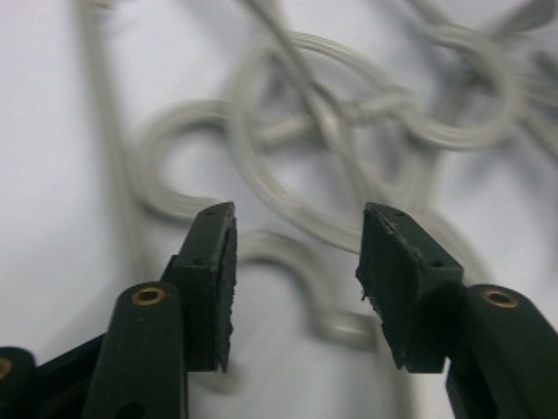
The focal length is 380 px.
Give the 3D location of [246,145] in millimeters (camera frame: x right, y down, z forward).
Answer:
(-16, -31, 182)

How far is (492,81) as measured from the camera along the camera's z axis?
220 mm

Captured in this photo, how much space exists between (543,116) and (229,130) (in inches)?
7.05

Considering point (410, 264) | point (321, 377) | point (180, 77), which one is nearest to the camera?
point (410, 264)

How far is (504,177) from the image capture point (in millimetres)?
202

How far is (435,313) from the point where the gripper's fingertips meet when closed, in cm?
4.7

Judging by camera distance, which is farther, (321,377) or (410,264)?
(321,377)

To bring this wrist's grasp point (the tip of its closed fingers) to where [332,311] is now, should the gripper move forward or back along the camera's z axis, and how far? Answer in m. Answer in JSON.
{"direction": "forward", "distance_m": 0.039}

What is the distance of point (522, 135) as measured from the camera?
215 mm

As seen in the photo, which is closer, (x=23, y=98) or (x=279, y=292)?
(x=279, y=292)

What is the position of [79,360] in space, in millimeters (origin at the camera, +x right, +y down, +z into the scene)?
(-35, 27, 65)

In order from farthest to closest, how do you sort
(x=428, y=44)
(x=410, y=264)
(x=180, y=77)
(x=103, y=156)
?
(x=428, y=44) > (x=180, y=77) > (x=103, y=156) > (x=410, y=264)

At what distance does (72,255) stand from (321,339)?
0.365 ft

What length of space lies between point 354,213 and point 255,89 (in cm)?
8.8

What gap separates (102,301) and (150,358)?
112mm

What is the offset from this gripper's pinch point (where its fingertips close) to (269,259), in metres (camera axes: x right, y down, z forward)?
(-0.010, 0.014, 0.052)

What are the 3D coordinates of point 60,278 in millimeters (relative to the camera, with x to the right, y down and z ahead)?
(-91, 29, 154)

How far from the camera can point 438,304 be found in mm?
75

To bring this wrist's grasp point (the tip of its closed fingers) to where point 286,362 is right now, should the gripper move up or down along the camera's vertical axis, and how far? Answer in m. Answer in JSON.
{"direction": "down", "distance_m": 0.053}

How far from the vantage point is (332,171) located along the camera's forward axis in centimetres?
19.1

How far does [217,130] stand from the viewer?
194mm

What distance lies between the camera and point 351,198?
18.5 centimetres

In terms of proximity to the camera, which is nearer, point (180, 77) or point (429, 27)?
point (180, 77)

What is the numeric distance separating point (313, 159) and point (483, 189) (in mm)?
89

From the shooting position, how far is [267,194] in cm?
17.5

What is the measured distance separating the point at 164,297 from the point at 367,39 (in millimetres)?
220

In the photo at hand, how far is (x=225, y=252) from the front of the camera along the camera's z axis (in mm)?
89
